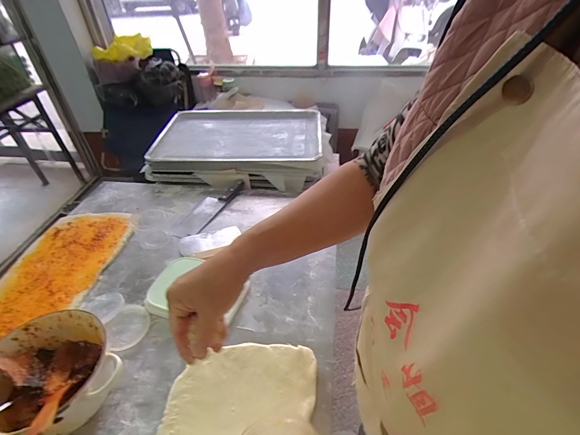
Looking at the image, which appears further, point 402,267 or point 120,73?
point 120,73

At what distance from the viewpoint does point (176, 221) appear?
90.5cm

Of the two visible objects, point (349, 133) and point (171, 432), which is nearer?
point (171, 432)

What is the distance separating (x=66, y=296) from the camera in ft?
2.336

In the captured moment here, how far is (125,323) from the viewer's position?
0.660 metres

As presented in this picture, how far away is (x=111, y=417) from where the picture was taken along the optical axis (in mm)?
528

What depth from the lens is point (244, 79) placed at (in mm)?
2125

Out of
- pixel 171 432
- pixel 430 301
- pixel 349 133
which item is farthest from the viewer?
pixel 349 133

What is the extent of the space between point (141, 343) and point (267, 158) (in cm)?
64.6

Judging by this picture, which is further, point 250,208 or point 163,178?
point 163,178

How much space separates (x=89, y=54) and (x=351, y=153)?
1862mm

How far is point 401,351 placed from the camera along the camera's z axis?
21.7 cm

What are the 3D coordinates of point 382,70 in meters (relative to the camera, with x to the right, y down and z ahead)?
(0.644, -1.019, 2.211)

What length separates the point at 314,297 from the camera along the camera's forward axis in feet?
2.301

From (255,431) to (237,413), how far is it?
0.187 metres

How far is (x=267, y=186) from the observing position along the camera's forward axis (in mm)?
1028

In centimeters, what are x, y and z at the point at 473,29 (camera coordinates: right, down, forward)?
(12.2, -12.5, 21.2)

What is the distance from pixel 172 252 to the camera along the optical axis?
82.5 centimetres

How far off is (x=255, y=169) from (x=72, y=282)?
0.578 meters

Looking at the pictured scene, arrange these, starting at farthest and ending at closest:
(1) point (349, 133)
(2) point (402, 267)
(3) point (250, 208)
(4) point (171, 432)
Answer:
(1) point (349, 133) > (3) point (250, 208) > (4) point (171, 432) > (2) point (402, 267)

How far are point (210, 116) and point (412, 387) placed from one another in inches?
53.58

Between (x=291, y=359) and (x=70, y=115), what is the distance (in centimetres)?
262.8

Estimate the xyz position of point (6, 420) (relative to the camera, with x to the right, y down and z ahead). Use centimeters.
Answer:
(-43.5, 31.1, 48.9)
